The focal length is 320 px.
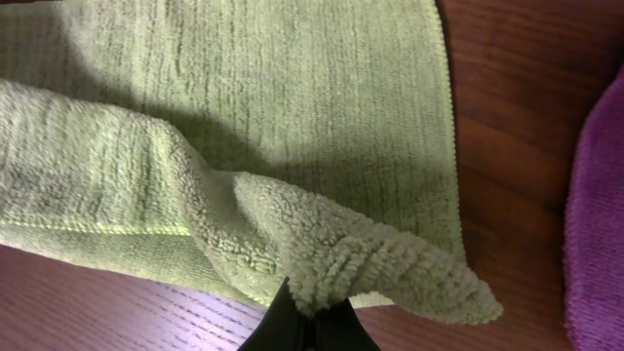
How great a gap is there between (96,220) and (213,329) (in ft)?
0.256

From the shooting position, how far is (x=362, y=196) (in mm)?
151

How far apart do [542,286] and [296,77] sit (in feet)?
0.503

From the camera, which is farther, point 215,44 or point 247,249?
point 215,44

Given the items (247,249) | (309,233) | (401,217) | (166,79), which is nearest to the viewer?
(309,233)

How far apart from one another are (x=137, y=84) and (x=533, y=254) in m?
0.215

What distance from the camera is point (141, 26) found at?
0.580 ft

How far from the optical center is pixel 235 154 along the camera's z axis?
162 millimetres

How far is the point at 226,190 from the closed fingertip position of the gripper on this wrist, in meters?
0.059

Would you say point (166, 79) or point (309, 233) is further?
point (166, 79)

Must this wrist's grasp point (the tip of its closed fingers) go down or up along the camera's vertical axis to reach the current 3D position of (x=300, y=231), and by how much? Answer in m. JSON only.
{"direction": "up", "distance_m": 0.018}

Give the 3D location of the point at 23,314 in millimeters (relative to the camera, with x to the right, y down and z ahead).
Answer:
(-159, 78, 175)

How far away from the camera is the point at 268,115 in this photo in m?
0.163

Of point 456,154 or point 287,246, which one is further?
point 456,154

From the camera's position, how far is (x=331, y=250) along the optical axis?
0.083m

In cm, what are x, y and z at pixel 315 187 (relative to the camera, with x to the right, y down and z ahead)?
(0.3, 0.7, 15.5)

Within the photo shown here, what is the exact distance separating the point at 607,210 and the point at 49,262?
281mm

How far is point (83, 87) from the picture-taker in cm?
17.4

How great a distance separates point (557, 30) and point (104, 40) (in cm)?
23.9

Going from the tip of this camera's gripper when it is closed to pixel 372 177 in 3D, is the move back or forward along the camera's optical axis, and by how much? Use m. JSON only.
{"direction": "forward", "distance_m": 0.058}

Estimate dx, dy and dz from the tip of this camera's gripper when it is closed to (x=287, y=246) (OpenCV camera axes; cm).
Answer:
(-0.6, -1.4, -0.4)

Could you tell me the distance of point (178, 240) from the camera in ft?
0.472

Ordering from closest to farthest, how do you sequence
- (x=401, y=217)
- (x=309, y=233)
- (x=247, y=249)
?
(x=309, y=233) < (x=247, y=249) < (x=401, y=217)

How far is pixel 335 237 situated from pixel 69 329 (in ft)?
0.573

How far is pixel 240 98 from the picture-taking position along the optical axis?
6.49 inches

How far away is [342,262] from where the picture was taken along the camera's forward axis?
80mm

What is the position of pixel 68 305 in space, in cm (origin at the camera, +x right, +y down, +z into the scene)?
(-13.2, 7.2, 17.2)
